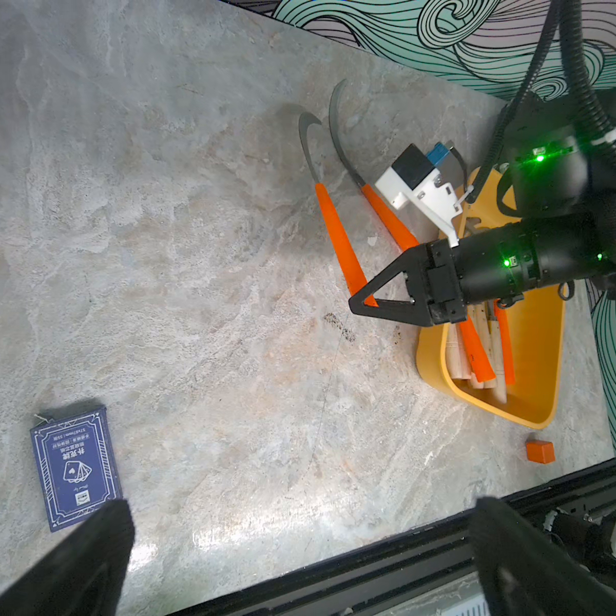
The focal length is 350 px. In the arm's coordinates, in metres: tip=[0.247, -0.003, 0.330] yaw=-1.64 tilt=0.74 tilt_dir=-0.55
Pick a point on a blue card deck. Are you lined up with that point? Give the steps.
Blue card deck: at (72, 443)
Spot straight below the gripper: (189, 411)
Offset right in the picture ≈ -0.107 m
Offset up in the picture ≈ -0.021 m
Picture right, in the arm's axes = (cos(yaw), sin(yaw)) = (cos(-1.64), sin(-1.64)) = (-0.069, -0.998)
Picture up, in the arm's axes = (-sin(yaw), cos(yaw)) = (0.998, -0.069)
Move = offset right * picture right + offset up * picture up = -0.107 * (-0.069, -0.998) + (-0.021) * (0.998, -0.069) = (-0.014, 0.108) m
Goal = tip + move = (0.247, -0.003) + (-0.014, 0.108) = (0.233, 0.105) m
Distance to move = sqrt((-0.014)^2 + 0.108^2) = 0.109 m
Lined up (within 0.02 m)? 0.109 >= 0.02, so no
